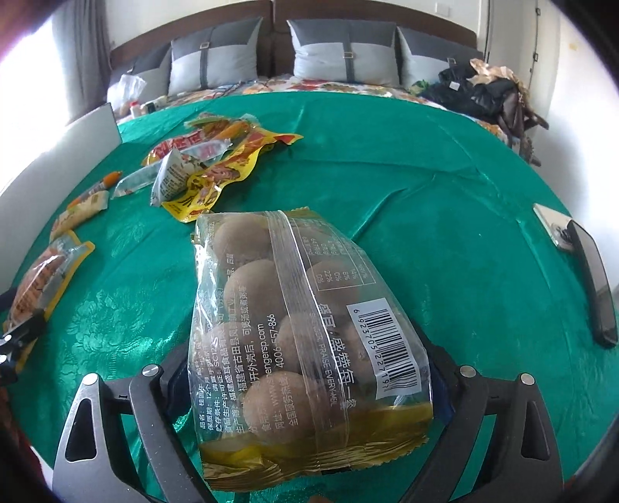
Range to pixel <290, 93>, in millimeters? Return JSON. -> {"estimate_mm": 451}
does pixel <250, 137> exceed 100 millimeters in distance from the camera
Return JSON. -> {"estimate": true}
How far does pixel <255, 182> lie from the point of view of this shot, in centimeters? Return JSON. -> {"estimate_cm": 20.1}
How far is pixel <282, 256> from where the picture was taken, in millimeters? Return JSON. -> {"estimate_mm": 95}
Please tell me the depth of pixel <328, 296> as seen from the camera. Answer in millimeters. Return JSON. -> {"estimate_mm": 83}
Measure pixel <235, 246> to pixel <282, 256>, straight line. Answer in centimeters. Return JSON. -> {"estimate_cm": 2.1}
